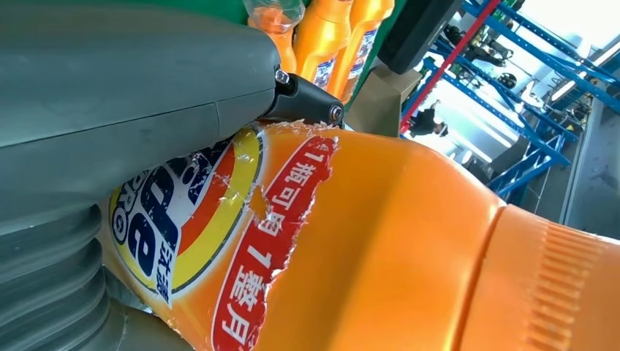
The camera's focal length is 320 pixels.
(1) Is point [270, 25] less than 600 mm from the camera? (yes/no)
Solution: yes
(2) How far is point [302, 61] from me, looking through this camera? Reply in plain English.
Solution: Estimated at 446 mm.
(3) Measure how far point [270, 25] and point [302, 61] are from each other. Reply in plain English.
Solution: ~122 mm
